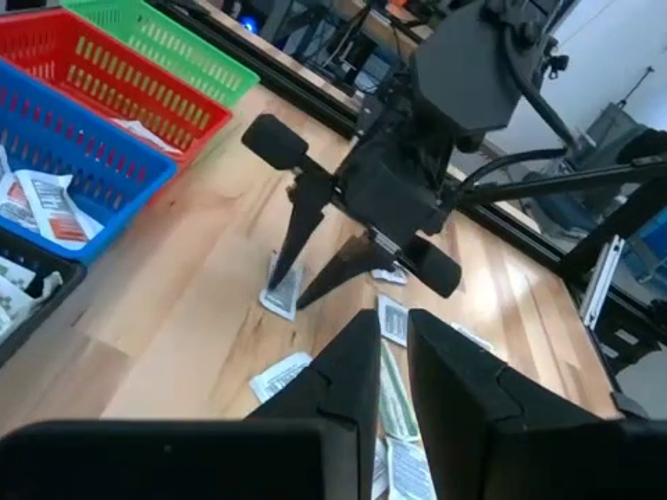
How far does pixel (424,464) lie from the point of view of this shot? Answer in cm. No need to be exact. 30
Give the depth of pixel (195,321) relative to the camera. Answer in cm. No need to be exact. 29
I need to know which of pixel (359,27) and pixel (35,374) is farther from the camera. pixel (359,27)
depth from camera for pixel (7,309)
Answer in cm. No need to be exact. 20
How far does pixel (175,167) lie from the point of view of this shot? Answer in cm. No need to be exact. 29
What's the as-the-crow-flies distance from pixel (175,167) to pixel (424,464)? Answer in cm. No need to be exact. 26
